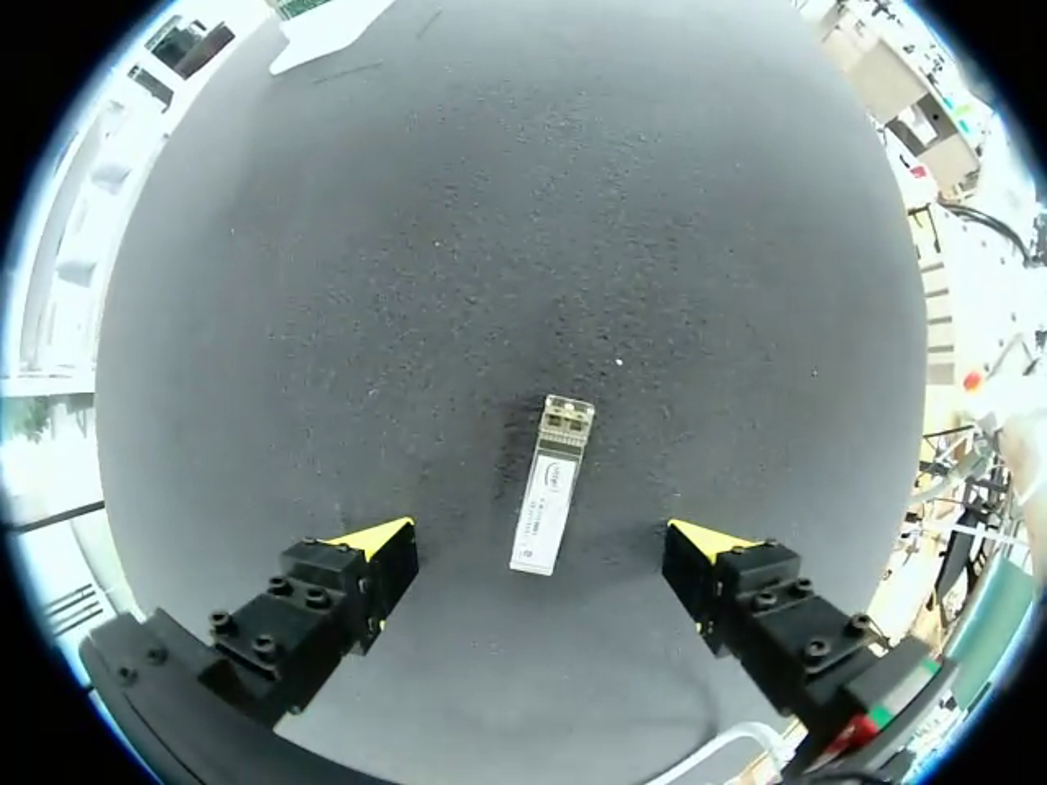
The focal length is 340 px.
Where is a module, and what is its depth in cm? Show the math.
Position in the image: (552, 484)
Endpoints: (527, 480), (573, 492)
Size in pixels = √((573 − 527)² + (492 − 480)²) = 48 px
Real size ≈ 1.3 cm
Distance from the camera = focal length × real size ÷ size in pixels = 340 × 1.3 ÷ 48 = 9.2 cm
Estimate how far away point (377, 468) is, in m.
0.103
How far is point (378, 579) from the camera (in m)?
0.073
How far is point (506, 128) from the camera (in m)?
0.101
